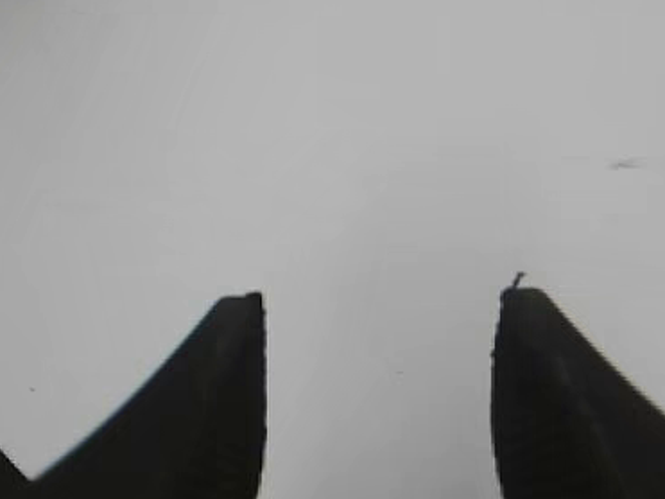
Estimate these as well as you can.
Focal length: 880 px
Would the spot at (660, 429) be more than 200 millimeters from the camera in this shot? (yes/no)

no

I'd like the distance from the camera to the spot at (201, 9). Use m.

It's 0.42 meters away.

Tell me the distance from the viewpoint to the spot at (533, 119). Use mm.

It's 386 millimeters away.

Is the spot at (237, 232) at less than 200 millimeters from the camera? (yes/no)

no

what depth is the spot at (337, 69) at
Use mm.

398 millimeters, roughly.

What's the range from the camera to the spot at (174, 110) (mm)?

Roughly 387 millimeters.

